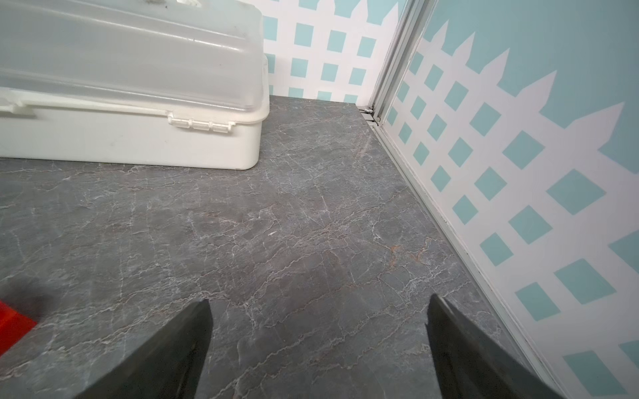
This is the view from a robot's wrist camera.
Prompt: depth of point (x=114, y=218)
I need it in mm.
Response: About 200 mm

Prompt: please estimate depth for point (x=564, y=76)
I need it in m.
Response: About 0.232 m

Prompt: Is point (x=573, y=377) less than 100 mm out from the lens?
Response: Nope

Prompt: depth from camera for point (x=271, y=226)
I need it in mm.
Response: About 228 mm

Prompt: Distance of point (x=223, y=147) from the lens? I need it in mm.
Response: About 244 mm

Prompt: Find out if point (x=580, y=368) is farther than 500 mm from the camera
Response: Nope

